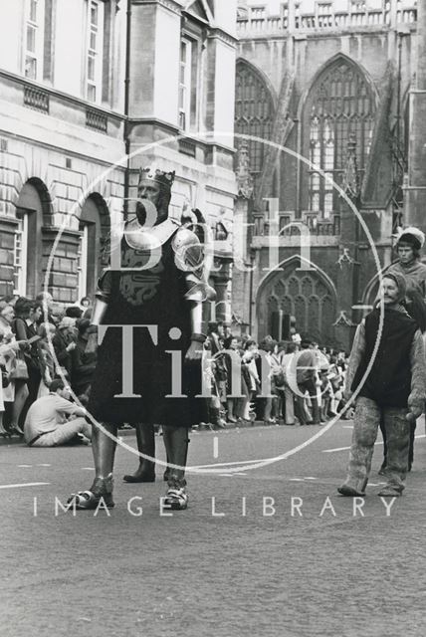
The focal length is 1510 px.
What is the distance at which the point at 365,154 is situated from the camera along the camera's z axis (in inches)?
3066

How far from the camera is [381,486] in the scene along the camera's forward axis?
12.8 metres

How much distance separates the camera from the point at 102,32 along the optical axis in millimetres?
31844

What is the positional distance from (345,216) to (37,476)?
60631 millimetres

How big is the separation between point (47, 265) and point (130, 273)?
18.5m

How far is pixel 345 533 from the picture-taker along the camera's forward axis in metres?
9.05

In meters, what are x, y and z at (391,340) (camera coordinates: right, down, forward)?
(1.38, 0.17, 11.66)

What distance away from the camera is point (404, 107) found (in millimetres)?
77188

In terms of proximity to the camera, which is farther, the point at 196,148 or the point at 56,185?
the point at 196,148

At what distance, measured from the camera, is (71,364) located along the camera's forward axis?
65.5ft

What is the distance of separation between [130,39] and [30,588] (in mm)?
27062

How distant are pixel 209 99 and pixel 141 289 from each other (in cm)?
2677

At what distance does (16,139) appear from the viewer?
89.5 ft

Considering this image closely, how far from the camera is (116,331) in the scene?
1013 centimetres

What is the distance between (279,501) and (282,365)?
19564mm

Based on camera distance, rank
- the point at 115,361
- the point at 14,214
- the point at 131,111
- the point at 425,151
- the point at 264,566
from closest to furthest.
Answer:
the point at 264,566 → the point at 115,361 → the point at 14,214 → the point at 131,111 → the point at 425,151

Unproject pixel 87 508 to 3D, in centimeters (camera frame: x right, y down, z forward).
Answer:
(-82, 123, 980)

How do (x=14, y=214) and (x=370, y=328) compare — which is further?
(x=14, y=214)

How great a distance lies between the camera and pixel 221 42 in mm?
37000

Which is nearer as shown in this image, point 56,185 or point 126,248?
point 126,248

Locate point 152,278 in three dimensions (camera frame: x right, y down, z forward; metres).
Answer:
(-0.41, -0.27, 10.18)

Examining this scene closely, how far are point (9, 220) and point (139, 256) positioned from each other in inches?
669

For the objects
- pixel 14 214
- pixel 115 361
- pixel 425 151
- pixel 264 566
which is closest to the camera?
pixel 264 566
